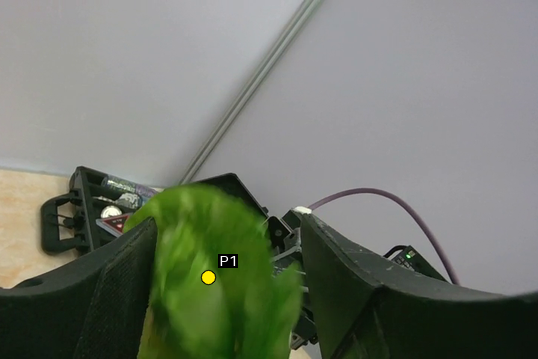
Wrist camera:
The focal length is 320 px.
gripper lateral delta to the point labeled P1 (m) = left: 0.009
